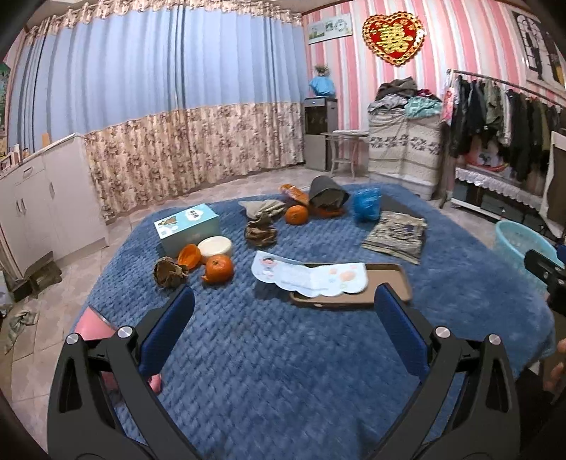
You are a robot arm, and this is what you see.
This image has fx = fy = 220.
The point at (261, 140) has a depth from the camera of 2.73 metres.
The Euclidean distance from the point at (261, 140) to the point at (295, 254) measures 2.67 metres.
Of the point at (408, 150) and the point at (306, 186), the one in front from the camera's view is the point at (408, 150).
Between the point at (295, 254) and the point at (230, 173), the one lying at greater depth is the point at (230, 173).
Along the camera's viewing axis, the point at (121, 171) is 1.73 metres out.
